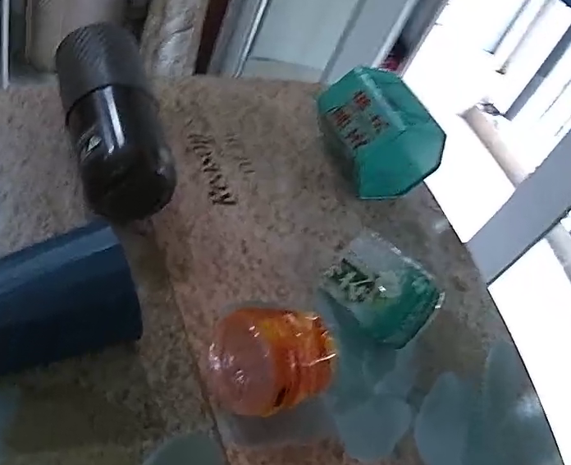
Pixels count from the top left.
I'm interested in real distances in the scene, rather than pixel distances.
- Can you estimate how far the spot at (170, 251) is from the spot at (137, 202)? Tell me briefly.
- Looks like 46 millimeters.
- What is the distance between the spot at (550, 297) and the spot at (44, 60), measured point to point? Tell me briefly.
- Looks like 2135 millimeters.
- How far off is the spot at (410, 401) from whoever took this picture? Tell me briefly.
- Roughly 364 millimeters from the viewpoint.
